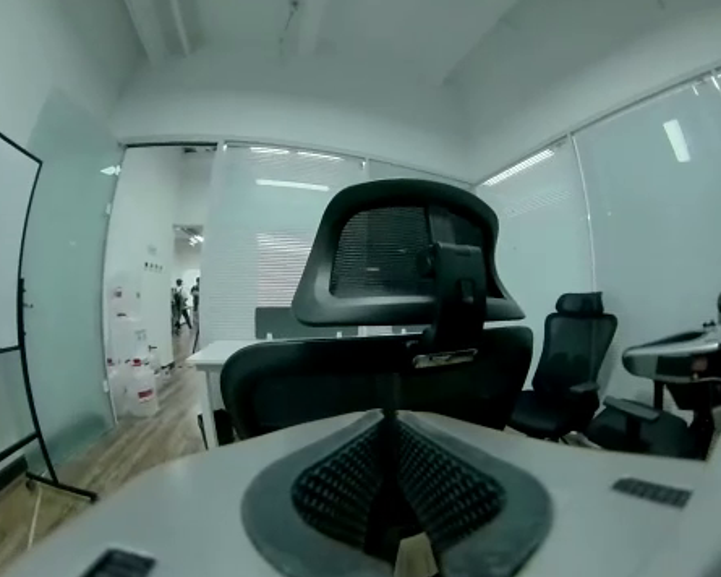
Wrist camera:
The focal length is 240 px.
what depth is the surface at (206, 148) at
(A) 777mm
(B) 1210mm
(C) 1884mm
(C) 1884mm

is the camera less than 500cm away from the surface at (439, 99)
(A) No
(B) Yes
(B) Yes

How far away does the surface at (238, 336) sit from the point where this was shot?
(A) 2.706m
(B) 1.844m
(B) 1.844m

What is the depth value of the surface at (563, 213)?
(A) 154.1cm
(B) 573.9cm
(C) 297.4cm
(A) 154.1cm

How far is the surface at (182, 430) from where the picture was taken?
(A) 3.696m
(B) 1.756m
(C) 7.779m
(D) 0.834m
(B) 1.756m

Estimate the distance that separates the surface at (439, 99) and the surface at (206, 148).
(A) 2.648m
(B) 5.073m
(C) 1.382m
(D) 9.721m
(A) 2.648m

